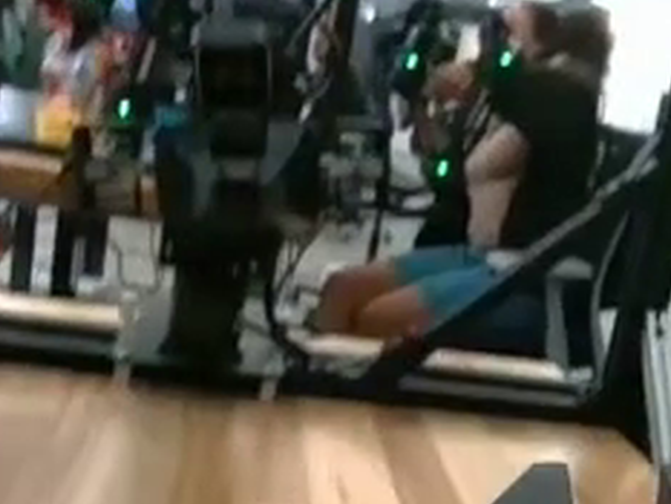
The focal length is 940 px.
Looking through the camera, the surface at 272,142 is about 60 centimetres away.
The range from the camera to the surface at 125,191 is 172 centimetres.
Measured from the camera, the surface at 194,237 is 75 centimetres away.
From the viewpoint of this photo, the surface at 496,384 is 81 centimetres away.
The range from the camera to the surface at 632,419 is 78 centimetres.
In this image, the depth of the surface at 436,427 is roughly 74 centimetres.
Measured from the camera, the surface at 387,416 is 75 centimetres away.
